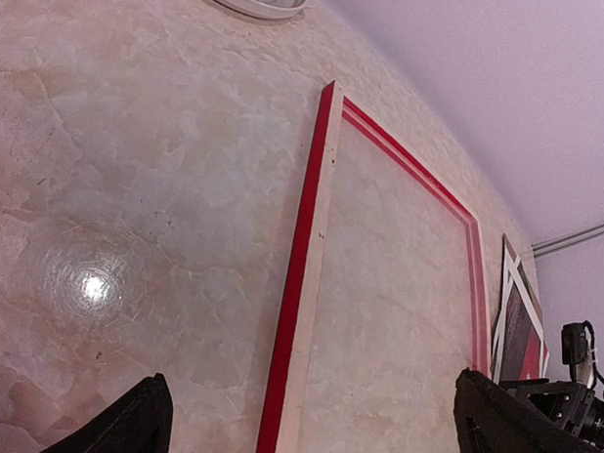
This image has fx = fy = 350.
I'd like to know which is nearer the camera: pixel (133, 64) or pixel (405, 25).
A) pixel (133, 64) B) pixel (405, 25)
A)
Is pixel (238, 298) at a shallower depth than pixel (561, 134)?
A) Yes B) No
A)
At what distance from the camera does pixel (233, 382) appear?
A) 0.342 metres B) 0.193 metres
B)
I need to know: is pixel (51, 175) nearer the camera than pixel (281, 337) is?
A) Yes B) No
A)
